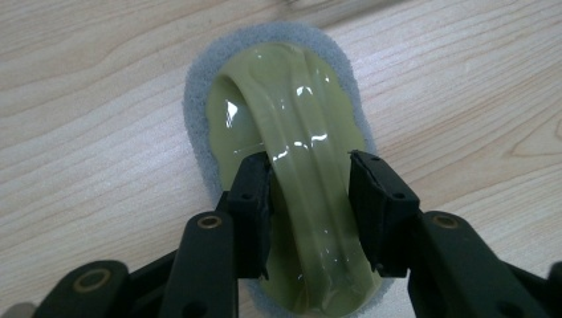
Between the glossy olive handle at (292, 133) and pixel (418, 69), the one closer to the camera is the glossy olive handle at (292, 133).
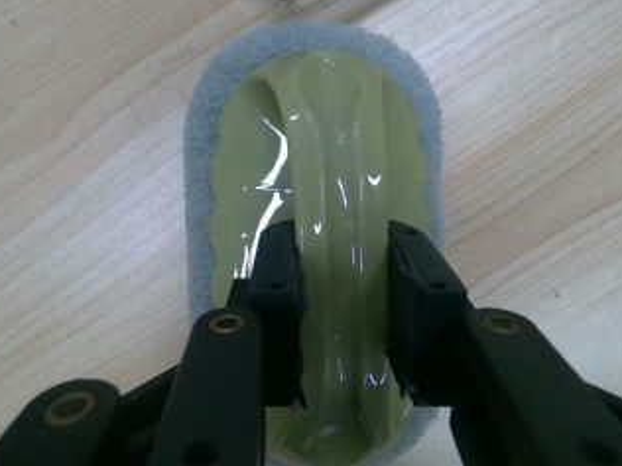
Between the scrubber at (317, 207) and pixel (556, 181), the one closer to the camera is the scrubber at (317, 207).
